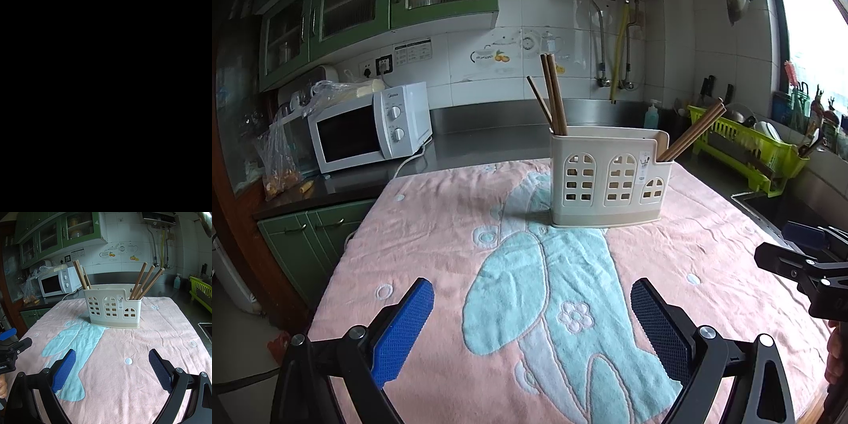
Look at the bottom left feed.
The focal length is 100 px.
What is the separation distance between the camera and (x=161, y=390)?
0.15 m

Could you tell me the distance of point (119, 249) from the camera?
90.1 centimetres

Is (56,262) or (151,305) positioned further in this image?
(56,262)

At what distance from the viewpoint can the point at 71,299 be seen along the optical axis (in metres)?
0.75

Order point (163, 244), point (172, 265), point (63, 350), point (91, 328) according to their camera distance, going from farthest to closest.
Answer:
point (172, 265), point (163, 244), point (91, 328), point (63, 350)

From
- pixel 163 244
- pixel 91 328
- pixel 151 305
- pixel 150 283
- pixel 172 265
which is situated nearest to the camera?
pixel 150 283

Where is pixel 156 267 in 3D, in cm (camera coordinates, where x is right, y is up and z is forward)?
(55.3, 57.0, 91.7)

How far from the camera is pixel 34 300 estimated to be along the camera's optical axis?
3.266 ft

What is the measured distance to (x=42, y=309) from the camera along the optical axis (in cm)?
84.0

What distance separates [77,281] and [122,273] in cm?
49.3

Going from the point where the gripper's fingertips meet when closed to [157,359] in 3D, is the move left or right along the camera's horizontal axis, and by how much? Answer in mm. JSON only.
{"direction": "right", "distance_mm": 42}

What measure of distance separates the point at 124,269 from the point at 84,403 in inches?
45.56

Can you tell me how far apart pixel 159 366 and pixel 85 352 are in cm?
24.0

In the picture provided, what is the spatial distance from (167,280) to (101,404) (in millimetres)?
1232

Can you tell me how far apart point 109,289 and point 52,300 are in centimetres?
78.0

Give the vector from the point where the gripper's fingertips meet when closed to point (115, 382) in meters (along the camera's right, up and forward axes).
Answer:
(0.011, -0.103, 0.066)

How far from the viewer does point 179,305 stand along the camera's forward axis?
489 millimetres

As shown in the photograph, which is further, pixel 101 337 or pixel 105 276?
pixel 105 276

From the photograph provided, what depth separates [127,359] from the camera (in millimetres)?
244

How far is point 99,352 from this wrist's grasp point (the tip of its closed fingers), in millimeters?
162

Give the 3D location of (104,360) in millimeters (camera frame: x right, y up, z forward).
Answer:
(-5, -112, 251)

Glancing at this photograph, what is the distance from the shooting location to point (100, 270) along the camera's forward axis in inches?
42.24

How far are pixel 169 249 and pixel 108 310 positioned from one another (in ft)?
3.54

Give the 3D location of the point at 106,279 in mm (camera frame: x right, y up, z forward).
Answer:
(1, 440, 1098)

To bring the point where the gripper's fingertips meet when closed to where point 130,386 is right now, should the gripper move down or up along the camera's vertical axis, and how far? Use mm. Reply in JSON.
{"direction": "down", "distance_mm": 107}

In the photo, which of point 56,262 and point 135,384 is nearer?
point 135,384

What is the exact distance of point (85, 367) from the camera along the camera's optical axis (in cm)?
23.7
